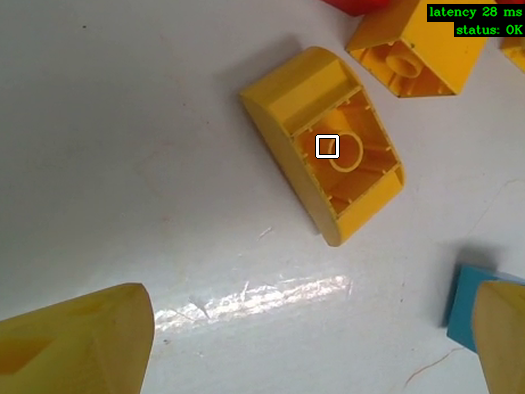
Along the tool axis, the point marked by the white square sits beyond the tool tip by 0.06 metres.
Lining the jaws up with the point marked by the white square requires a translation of 0.01 metres to the right and 0.01 metres up.
